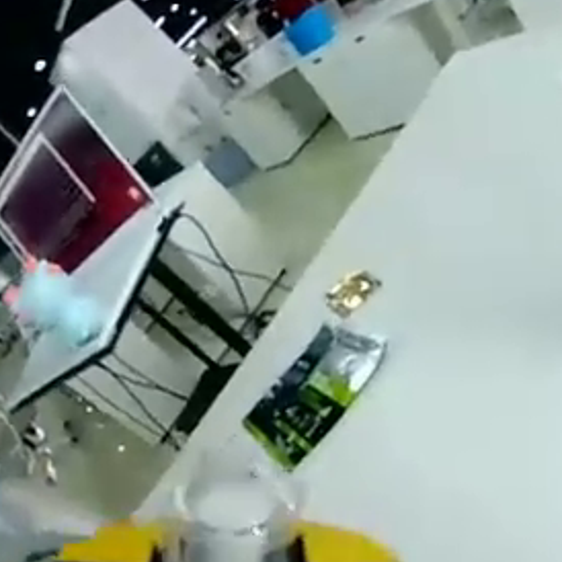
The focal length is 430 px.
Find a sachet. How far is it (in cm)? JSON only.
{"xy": [314, 392], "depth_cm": 41.9}
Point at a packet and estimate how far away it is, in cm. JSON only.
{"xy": [353, 290], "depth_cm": 48.7}
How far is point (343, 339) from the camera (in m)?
0.442
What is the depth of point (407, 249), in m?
0.465
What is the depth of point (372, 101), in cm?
244.9
